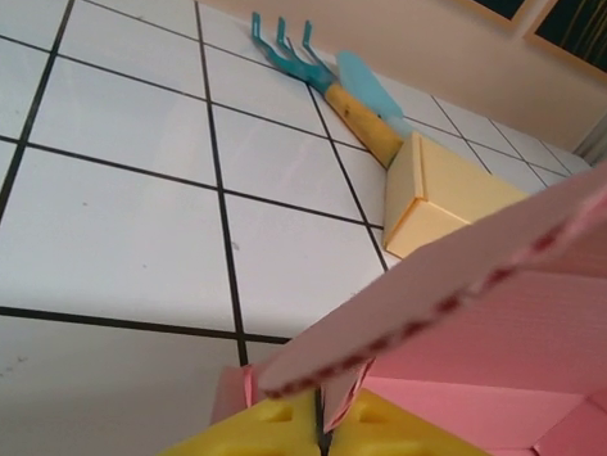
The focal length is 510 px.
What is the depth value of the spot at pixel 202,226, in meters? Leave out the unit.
0.258
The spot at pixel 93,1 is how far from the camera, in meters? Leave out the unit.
0.396
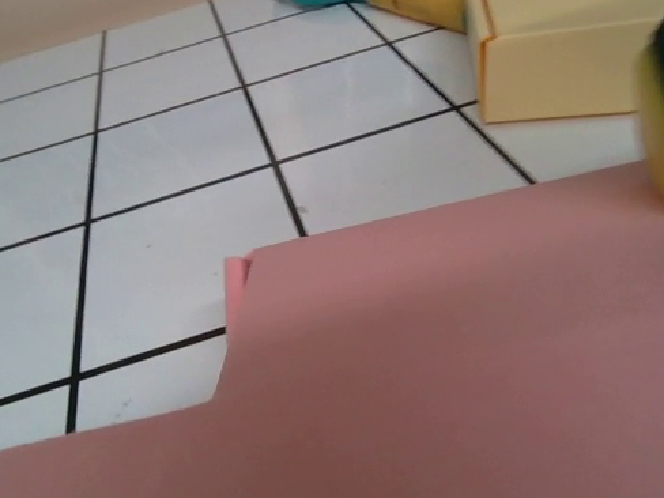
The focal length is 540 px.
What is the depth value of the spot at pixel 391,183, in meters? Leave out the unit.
0.250
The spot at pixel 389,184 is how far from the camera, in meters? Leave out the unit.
0.250
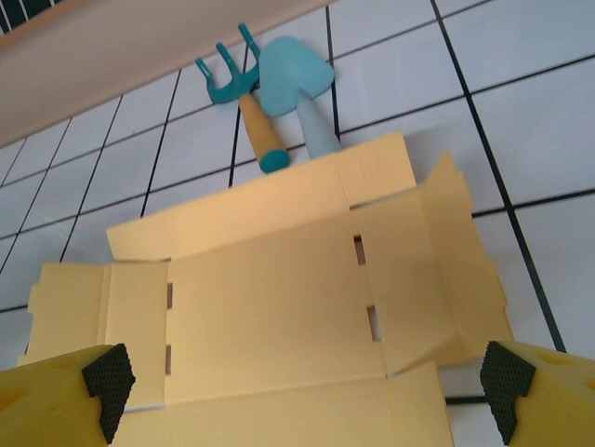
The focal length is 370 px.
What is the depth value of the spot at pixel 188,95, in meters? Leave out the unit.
0.429
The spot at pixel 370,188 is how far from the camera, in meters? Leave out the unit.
0.227
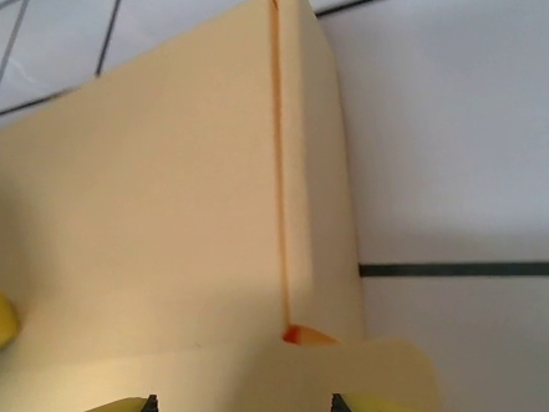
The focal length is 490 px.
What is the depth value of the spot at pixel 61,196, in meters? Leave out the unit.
0.161
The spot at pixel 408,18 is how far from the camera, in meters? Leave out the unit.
0.172
